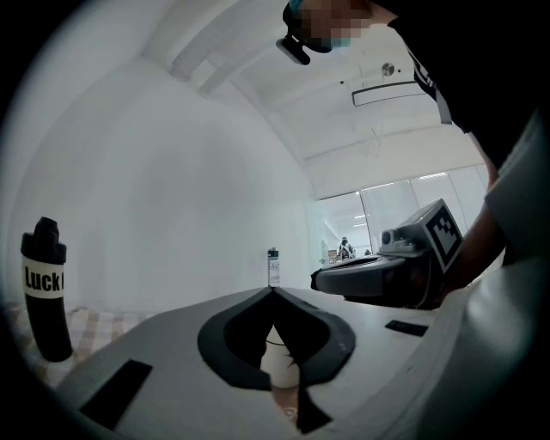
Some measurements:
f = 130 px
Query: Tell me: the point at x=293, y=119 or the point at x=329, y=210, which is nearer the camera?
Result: the point at x=293, y=119
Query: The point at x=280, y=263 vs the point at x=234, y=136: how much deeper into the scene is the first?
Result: 0.22 meters
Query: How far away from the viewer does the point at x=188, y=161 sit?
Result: 0.50 meters
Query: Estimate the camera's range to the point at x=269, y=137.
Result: 1.34 meters
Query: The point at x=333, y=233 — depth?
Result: 3.15 meters
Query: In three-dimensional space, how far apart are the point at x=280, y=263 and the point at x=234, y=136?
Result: 1.03 meters
